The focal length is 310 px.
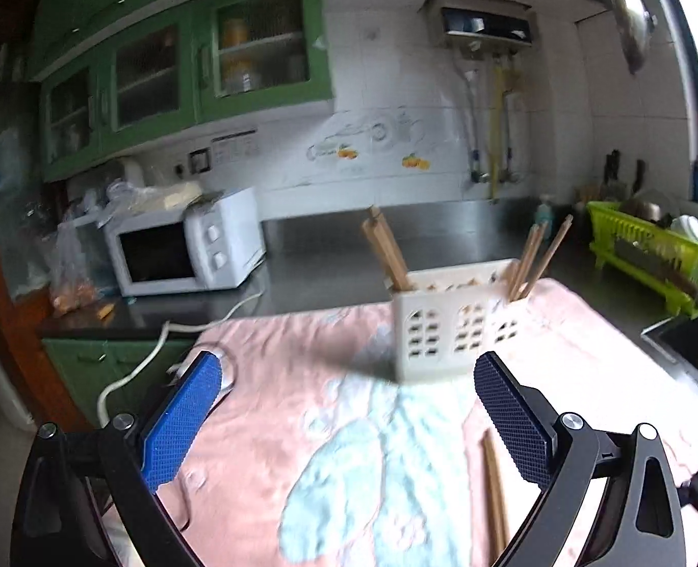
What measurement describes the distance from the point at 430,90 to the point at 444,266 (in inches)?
25.82

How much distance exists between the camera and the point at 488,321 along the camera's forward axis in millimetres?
385

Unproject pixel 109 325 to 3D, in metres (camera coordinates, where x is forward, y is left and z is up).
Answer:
(0.689, 0.668, -0.129)

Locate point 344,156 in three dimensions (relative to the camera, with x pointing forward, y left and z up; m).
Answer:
(1.051, 0.016, 0.447)

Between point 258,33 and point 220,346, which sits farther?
point 258,33

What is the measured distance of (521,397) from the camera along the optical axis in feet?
0.250

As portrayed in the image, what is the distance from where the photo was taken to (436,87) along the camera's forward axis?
953 millimetres

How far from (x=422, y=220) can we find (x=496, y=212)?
1.021 ft

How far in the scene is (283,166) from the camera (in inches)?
41.42

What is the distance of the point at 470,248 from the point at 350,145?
1.791ft

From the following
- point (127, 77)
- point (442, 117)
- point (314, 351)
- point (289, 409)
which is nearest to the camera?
point (289, 409)

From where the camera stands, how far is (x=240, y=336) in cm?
58.1

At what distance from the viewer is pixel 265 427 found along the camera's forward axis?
367 millimetres

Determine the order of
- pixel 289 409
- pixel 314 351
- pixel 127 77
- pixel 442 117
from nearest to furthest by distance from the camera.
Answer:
pixel 289 409 < pixel 314 351 < pixel 127 77 < pixel 442 117

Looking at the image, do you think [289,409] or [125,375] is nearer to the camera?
[289,409]

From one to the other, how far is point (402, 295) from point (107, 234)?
908 millimetres

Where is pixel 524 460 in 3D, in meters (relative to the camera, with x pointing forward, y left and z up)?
(0.067, -0.048, -0.050)

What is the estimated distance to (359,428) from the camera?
0.359 meters

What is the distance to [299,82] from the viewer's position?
67.0 centimetres

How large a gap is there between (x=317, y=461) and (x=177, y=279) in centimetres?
71.4

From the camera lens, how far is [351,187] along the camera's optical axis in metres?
1.094

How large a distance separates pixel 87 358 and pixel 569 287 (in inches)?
54.15

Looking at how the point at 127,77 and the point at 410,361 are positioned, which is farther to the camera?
the point at 127,77
